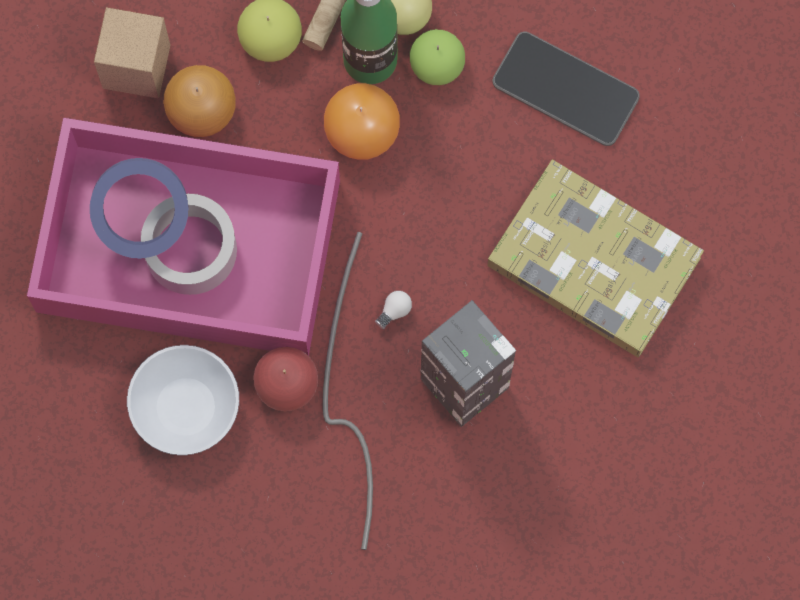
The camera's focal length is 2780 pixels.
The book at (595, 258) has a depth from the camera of 300 cm.
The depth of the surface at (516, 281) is 302 cm.
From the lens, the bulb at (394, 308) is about 299 cm away.
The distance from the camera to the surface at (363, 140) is 299 cm.
